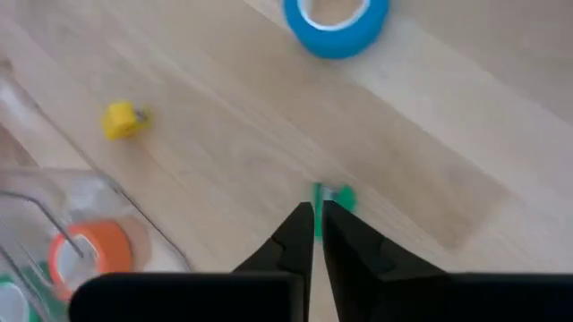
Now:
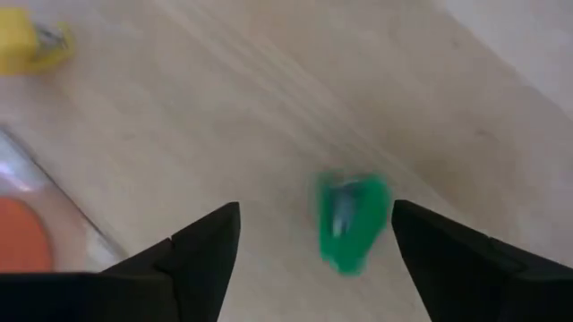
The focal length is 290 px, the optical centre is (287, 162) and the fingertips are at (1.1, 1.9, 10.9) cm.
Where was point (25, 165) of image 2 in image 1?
[117, 197]
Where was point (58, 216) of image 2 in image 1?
[138, 230]
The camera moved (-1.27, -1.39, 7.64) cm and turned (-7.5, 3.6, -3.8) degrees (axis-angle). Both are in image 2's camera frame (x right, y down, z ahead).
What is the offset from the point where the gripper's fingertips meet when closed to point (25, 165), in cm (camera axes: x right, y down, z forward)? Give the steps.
Same point in image 1: (117, 197)
Lens distortion: small
Without the rotation = (117, 197) rotated by (7.5, -3.6, 3.8) degrees = (92, 147)
Parallax in x = 92 - 25 = 67 px
Pixels from centre = 92 - 287 = -195 px
Depth = (focal length · move right - pixels from centre · move ahead) / parallax = (290 · (-1.27) - (-195) · 7.64) / 67 = (-368.3 - (-1489.8)) / 67 = 1121.5 / 67 = 16.7 cm
Right of the camera ≈ -15.3 cm
Down from the camera ≈ 0.2 cm
From the fingertips = (right, down, depth) - fingertips = (-15.3, 0.2, 16.7) - (1.1, 1.9, 10.9) = (-16.4, -1.7, 5.8) cm
Between the fingers? no
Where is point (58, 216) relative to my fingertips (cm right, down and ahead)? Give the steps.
Same point in image 1: (138, 230)
Lens distortion: small
Without the rotation = (138, 230) rotated by (7.5, -3.6, 3.8) degrees = (114, 182)
Parallax in x = 114 - 58 = 56 px
Pixels from centre = 114 - 287 = -173 px
Depth = (focal length · move right - pixels from centre · move ahead) / parallax = (290 · (-1.27) - (-173) · 7.64) / 56 = (-368.3 - (-1321.72)) / 56 = 953.42 / 56 = 17.0 cm
Right of the camera ≈ -13.6 cm
Down from the camera ≈ 3.2 cm
From the fingertips = (right, down, depth) - fingertips = (-13.6, 3.2, 17.0) - (1.1, 1.9, 10.9) = (-14.7, 1.3, 6.1) cm
Between the fingers? no
